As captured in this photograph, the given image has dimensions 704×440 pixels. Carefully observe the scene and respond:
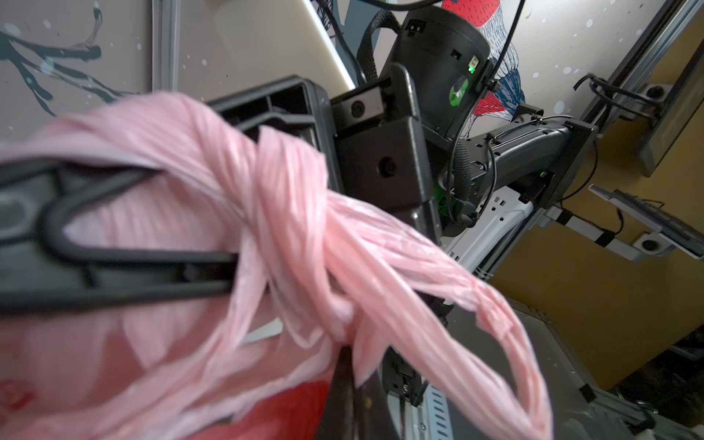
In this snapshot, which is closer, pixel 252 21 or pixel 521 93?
pixel 252 21

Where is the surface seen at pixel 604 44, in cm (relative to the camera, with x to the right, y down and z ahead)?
(52.9, -33.2, 51.3)

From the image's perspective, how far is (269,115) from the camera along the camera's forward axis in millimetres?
66

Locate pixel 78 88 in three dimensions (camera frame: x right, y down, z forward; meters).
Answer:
(-0.587, -0.255, 0.532)

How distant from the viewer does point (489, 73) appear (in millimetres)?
149

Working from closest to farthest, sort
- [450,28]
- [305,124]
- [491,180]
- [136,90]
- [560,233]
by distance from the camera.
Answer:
[305,124]
[450,28]
[491,180]
[136,90]
[560,233]

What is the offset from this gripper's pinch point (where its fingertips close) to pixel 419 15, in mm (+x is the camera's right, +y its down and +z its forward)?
(40, -160, 50)

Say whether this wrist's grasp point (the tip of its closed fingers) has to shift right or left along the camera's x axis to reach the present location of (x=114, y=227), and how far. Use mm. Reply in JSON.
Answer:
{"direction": "left", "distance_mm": 42}

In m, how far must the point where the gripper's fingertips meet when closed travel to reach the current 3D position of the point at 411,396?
0.39

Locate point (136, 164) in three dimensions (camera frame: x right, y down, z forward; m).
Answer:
(-0.039, -0.008, 0.044)

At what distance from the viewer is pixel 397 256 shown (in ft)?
0.24

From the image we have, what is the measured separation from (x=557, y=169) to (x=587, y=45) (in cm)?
41.7

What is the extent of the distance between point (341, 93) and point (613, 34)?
74.0cm

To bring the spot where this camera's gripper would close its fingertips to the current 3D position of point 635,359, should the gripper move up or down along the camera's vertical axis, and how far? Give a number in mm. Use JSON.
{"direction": "down", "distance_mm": 425}

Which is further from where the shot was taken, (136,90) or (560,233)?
(560,233)

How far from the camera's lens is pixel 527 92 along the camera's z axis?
1.862 ft

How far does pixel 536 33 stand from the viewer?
523mm

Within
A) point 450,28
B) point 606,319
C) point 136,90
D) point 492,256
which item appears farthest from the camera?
point 606,319

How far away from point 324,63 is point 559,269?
37.83 inches

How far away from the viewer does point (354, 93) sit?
9.2 cm

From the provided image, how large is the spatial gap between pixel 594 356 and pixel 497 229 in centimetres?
94.4

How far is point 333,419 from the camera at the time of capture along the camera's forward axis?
0.207ft

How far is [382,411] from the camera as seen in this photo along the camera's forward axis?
65 millimetres

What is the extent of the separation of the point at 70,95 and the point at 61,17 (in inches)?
5.31

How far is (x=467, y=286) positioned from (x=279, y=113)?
0.245 feet

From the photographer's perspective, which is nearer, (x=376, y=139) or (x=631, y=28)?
(x=376, y=139)

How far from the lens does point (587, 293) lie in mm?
782
